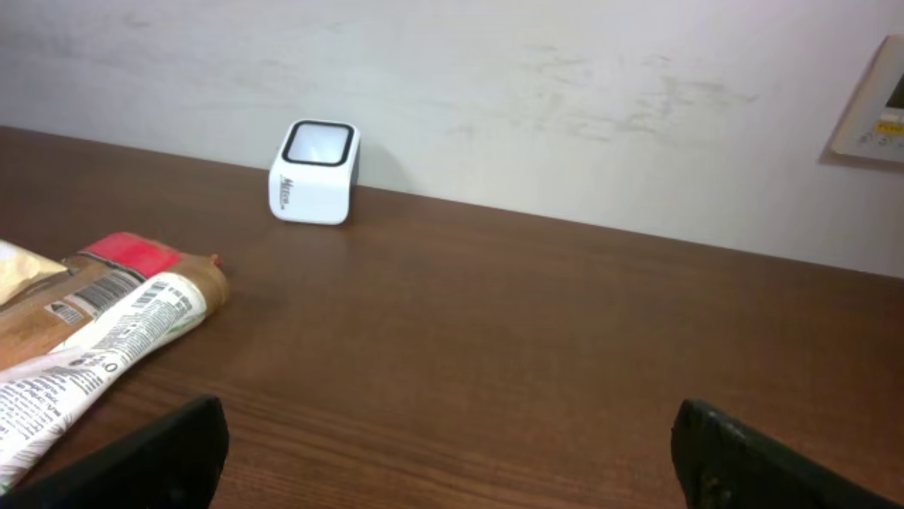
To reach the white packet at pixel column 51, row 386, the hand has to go left.
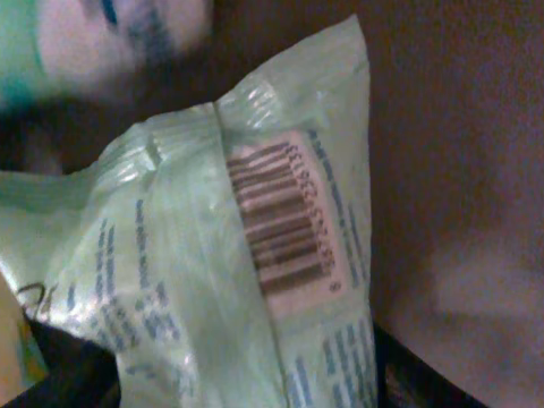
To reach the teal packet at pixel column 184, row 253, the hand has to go left.
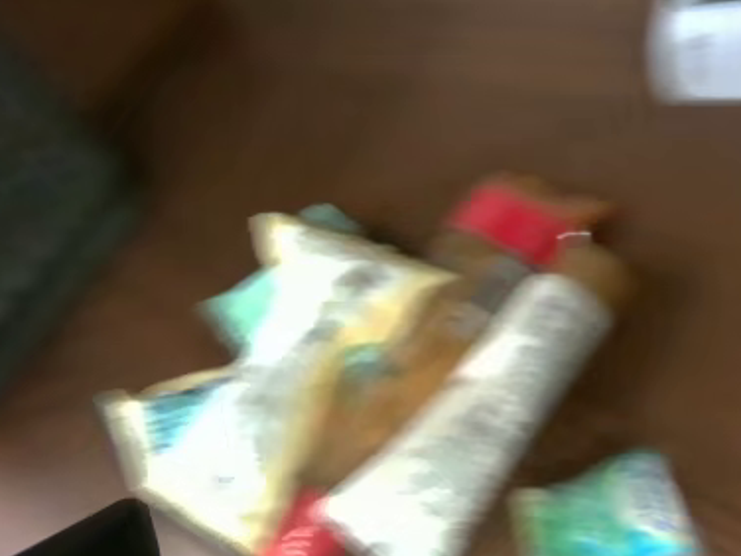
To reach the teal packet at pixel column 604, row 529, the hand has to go right.
